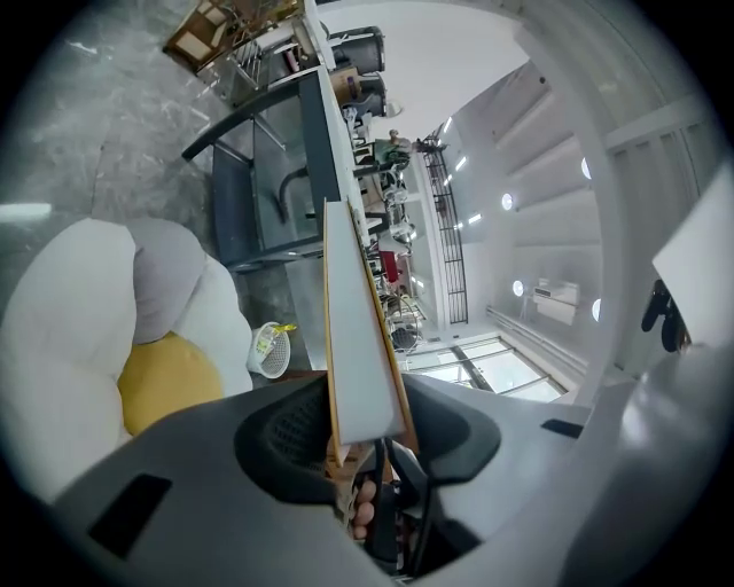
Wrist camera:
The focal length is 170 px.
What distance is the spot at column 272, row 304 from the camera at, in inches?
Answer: 38.3 inches.
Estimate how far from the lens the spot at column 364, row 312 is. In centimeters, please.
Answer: 11.3 centimeters.
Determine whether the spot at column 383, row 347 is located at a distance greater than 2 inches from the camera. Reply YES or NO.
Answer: YES.
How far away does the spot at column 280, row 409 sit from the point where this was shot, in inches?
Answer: 2.5 inches.
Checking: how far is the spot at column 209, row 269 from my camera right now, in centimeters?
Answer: 41.7 centimeters.
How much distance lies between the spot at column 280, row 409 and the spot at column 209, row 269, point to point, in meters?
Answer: 0.565 meters.
